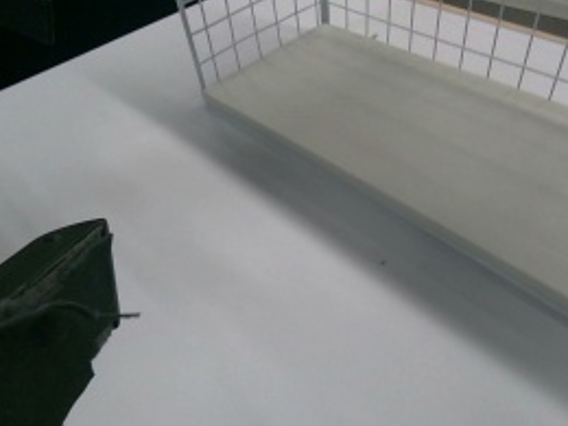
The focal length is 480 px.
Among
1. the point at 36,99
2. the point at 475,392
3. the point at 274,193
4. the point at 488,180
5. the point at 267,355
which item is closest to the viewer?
the point at 475,392

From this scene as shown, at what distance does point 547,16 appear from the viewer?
160.2 cm

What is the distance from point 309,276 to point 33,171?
247 millimetres

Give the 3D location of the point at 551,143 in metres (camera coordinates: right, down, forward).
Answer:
(0.178, -0.047, 0.307)

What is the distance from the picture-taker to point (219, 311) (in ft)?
0.90

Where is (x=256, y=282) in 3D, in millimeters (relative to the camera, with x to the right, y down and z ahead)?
(-16, 41, 282)

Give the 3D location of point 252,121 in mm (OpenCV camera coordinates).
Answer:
(-24, -71, 369)

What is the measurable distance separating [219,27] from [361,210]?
0.31 meters

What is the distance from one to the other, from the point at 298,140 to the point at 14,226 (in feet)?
0.69

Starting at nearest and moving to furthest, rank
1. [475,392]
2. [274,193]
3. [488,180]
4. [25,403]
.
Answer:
[25,403]
[475,392]
[488,180]
[274,193]

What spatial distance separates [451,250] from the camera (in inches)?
10.94

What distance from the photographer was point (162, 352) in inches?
10.28

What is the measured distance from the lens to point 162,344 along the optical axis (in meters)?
0.26

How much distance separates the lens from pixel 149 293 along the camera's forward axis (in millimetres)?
288

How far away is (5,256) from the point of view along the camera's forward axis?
1.066 ft

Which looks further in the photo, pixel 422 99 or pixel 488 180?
pixel 422 99

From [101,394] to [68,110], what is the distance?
285 mm

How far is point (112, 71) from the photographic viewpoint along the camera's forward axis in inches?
18.89

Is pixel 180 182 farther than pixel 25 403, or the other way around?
pixel 180 182

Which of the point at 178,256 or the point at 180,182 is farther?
the point at 180,182

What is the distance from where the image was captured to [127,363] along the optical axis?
259 mm

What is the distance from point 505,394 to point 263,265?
0.481ft

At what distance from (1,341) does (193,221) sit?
26.7 cm
